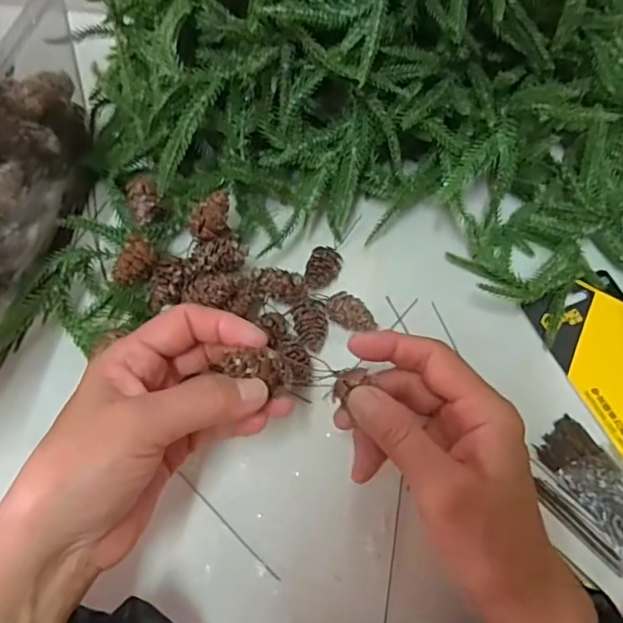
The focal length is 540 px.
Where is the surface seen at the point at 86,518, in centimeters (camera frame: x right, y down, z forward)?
(-8.7, 8.0, 21.2)

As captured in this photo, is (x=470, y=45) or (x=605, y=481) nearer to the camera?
(x=605, y=481)

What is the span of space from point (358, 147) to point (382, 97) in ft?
0.13

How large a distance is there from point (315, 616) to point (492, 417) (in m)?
0.15

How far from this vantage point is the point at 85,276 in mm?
368

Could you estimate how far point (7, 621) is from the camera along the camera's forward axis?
211 millimetres

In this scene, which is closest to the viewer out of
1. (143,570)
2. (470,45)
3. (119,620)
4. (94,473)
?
(94,473)

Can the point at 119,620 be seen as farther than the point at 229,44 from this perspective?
No

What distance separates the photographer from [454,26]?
1.138ft

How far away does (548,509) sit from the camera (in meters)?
0.32

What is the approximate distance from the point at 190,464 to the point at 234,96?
0.798ft

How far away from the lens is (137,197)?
0.37 metres

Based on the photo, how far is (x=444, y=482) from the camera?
0.23m

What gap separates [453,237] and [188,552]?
28.5 cm

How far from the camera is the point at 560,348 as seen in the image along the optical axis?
37.0 centimetres

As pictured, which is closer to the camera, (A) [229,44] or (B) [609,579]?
(B) [609,579]

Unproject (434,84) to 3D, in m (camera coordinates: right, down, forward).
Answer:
(0.087, -0.160, 0.377)

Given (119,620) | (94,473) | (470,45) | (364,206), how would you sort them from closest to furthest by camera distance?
(94,473) < (119,620) < (470,45) < (364,206)

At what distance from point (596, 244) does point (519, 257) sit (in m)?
0.06

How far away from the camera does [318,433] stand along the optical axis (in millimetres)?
339

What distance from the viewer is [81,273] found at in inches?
14.56

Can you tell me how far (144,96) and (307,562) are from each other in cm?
31.1

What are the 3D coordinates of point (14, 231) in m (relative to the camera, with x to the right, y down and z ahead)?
(-0.188, -0.051, 0.344)
